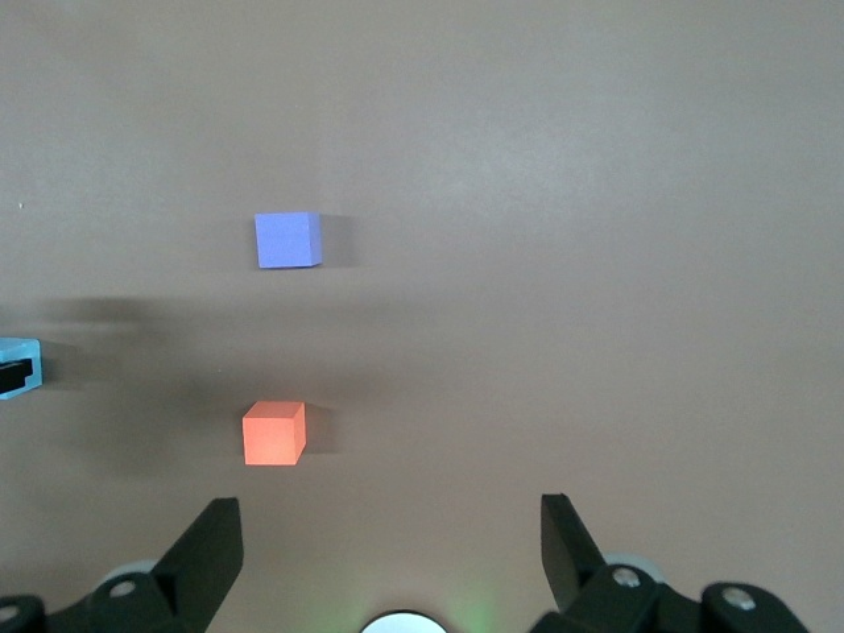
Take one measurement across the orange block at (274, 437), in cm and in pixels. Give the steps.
Actual span ≈ 7.8 cm
Endpoints: (274, 402), (274, 466)
Span in the image = 466 - 402 = 64 px
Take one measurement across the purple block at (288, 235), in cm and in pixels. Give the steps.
Actual span ≈ 6.1 cm
Endpoints: (288, 212), (288, 268)
Span in the image = 268 - 212 = 56 px
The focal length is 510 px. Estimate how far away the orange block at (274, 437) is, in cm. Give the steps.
Depth = focal length × actual span / span in the image = 510 × 7.8 / 64 = 62.2 cm
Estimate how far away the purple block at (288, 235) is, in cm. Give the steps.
Depth = focal length × actual span / span in the image = 510 × 6.1 / 56 = 55.6 cm
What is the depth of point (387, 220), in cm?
62.3
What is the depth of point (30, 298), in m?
0.646
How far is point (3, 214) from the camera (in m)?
0.625
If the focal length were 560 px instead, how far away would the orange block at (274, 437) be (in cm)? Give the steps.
Depth = focal length × actual span / span in the image = 560 × 7.8 / 64 = 68.2 cm
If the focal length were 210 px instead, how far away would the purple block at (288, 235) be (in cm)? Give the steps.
Depth = focal length × actual span / span in the image = 210 × 6.1 / 56 = 22.9 cm
